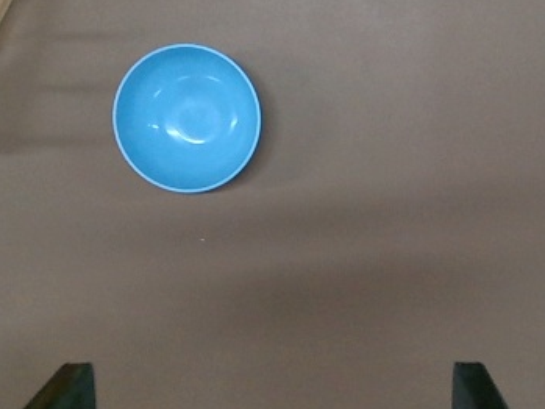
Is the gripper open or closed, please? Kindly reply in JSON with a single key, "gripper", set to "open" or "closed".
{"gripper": "open"}
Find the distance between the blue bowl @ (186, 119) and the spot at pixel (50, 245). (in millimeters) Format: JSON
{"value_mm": 192}
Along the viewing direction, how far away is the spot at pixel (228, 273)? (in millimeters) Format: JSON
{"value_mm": 620}
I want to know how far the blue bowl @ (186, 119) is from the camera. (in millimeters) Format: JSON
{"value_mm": 589}
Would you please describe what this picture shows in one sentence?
The picture shows an empty blue bowl on a plain brownish surface, with two dark gripper fingers at the bottom edge.
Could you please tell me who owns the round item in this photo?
Sorry, the photo can't tell.
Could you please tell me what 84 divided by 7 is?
84 divided by 7 is 12.
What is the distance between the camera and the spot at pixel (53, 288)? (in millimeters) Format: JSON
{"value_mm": 640}
